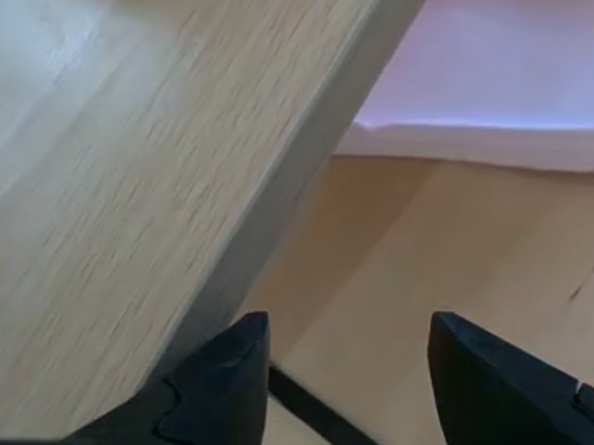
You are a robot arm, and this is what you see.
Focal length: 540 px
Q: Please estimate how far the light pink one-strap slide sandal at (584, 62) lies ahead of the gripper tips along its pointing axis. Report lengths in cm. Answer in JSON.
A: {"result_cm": 13.2}
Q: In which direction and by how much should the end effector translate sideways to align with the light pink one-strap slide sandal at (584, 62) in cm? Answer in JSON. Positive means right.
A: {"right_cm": 11.0}
